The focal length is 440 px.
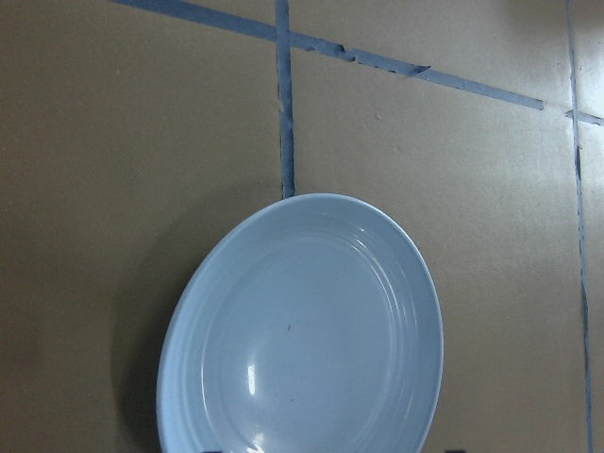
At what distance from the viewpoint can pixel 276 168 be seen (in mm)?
271

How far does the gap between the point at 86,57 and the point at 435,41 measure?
10.77 inches

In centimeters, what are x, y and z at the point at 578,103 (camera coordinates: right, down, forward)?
(32.6, -14.9, 51.6)

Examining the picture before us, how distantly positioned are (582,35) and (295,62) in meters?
0.443

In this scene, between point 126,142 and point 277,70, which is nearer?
point 126,142

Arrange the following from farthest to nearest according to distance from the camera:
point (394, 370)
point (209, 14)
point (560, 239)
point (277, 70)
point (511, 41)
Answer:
point (560, 239), point (511, 41), point (394, 370), point (277, 70), point (209, 14)

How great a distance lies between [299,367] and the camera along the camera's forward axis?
0.270m

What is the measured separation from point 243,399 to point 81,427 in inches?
3.21

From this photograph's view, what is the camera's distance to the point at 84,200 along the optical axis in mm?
208

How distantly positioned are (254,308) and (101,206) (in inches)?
3.87

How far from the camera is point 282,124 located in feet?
0.901

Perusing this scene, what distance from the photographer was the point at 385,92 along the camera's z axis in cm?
32.8

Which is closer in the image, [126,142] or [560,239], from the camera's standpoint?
[126,142]

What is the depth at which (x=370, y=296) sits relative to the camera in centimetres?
30.6

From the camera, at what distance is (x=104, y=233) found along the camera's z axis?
213 mm

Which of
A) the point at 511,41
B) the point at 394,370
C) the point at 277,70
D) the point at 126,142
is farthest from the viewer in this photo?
the point at 511,41

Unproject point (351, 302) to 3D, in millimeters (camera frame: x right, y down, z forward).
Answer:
(33, 50, 296)

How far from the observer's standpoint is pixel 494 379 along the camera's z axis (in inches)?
15.64

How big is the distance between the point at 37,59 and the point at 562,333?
0.524m

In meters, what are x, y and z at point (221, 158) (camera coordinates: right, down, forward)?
(-0.046, -0.040, 0.250)

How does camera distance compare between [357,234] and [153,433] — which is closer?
[153,433]

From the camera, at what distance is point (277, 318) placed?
10.32 inches
